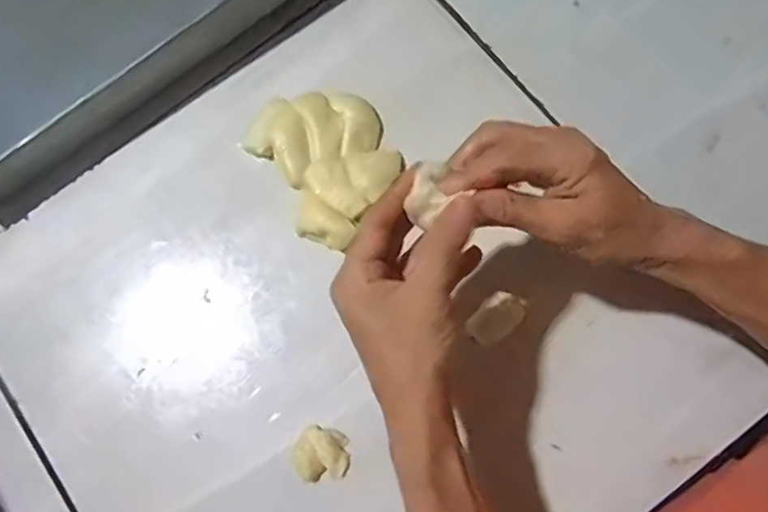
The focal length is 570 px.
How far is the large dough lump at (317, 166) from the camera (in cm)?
47.8
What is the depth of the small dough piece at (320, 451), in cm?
42.9
